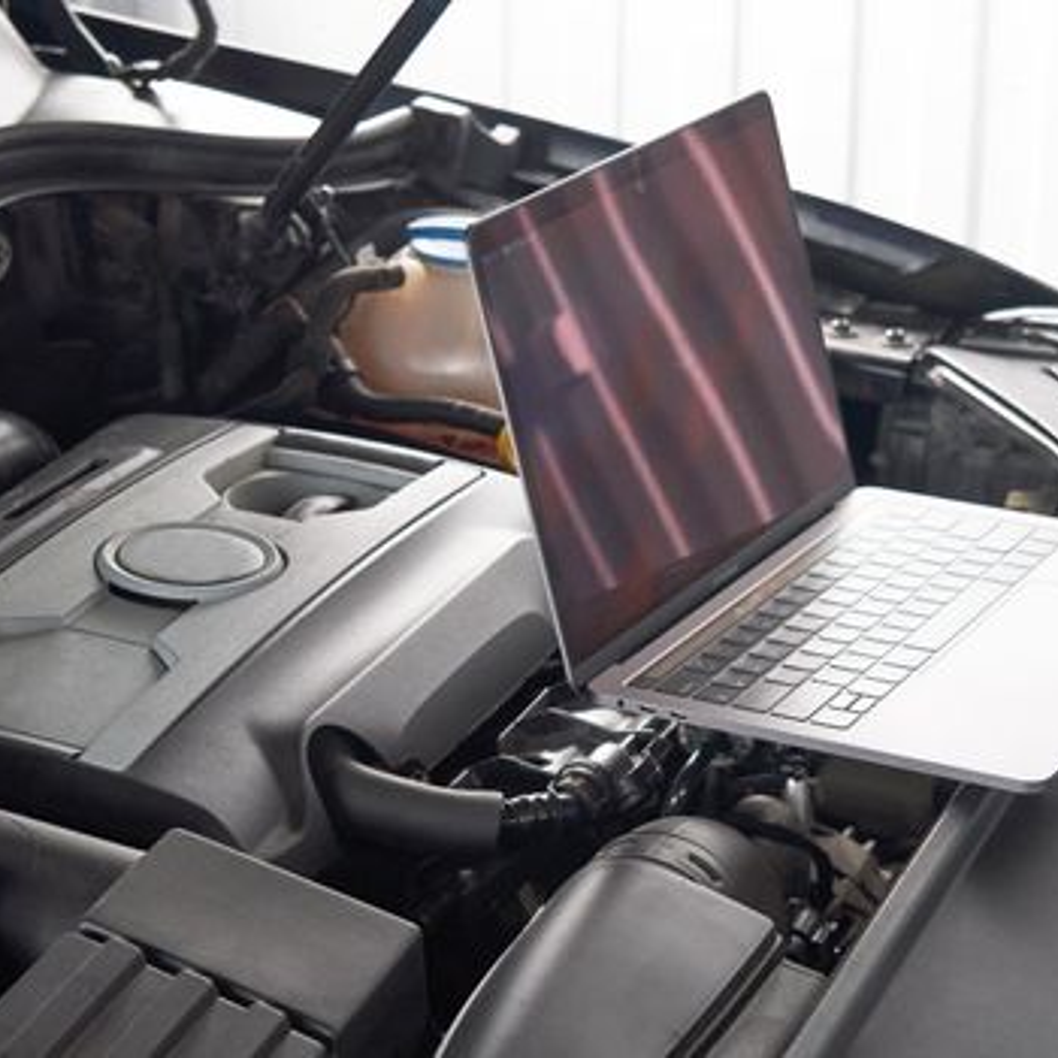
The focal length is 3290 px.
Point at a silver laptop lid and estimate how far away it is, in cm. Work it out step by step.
Location: (663, 373)
Edges: (645, 639), (681, 131)
Apparent size = sqrt((681 - 645)^2 + (639 - 131)^2) = 509 px
True size ≈ 22.4 cm
Distance = focal length * true size / apparent size = 3290 * 22.4 / 509 = 144.8 cm
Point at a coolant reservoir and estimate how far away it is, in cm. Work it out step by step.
Location: (424, 321)
Edges: (421, 394), (430, 216)
Apparent size = sqrt((430 - 421)^2 + (394 - 216)^2) = 178 px
True size ≈ 9.6 cm
Distance = focal length * true size / apparent size = 3290 * 9.6 / 178 = 177.4 cm
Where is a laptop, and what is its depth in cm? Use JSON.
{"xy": [778, 506], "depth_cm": 152.3}
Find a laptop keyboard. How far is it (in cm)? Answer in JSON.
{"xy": [860, 618], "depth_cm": 144.9}
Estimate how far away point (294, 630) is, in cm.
139.5
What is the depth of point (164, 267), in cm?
172.1
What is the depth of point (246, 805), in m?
1.314
